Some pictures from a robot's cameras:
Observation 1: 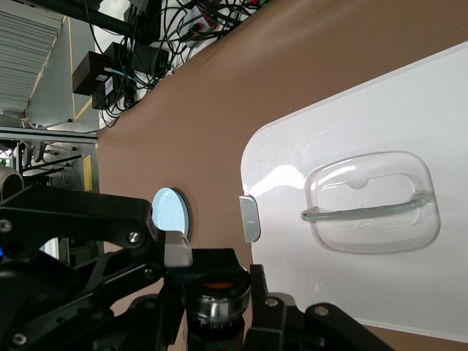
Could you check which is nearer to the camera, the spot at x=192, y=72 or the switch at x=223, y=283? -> the switch at x=223, y=283
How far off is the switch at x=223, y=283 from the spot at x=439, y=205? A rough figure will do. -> 8 inches
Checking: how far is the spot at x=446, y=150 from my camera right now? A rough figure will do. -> 9 inches
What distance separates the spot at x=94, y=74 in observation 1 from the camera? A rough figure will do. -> 43 inches
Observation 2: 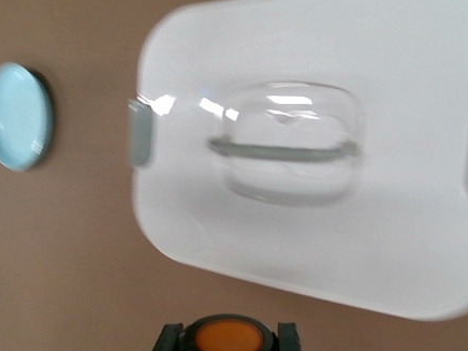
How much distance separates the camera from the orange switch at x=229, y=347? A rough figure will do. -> 6 inches
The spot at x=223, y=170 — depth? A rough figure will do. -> 14 inches
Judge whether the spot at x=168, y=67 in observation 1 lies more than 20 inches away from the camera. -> yes
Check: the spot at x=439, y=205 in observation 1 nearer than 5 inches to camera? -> no
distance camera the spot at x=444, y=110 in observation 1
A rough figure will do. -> 9 inches
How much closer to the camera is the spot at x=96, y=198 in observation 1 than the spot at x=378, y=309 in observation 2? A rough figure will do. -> 6 inches
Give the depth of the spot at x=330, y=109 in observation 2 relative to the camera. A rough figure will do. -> 12 inches
